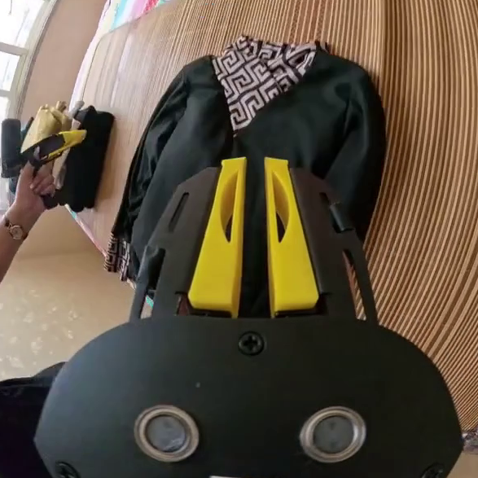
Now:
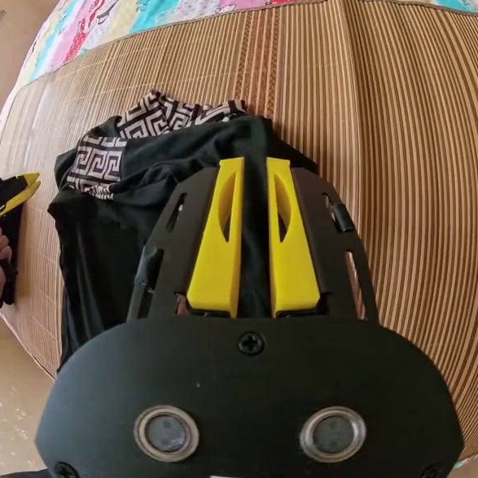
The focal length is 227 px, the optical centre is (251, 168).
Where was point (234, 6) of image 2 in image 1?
out of view
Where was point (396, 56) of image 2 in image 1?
[428, 12]
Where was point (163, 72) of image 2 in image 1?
[233, 17]
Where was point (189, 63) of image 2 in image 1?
[254, 11]
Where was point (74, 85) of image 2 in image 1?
[156, 30]
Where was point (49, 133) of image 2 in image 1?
[136, 70]
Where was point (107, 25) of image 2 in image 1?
out of view
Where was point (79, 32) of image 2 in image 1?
out of view
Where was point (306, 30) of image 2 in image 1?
out of view
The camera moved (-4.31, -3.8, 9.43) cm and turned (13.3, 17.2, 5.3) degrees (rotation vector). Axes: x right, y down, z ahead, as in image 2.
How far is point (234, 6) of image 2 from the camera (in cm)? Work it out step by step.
Same point in image 1: out of view, so can't triangulate
Estimated depth ≈ 37.4 cm
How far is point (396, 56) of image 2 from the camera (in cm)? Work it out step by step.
Same point in image 1: (428, 12)
Lens distortion: too large to triangulate
Estimated depth ≈ 25.5 cm
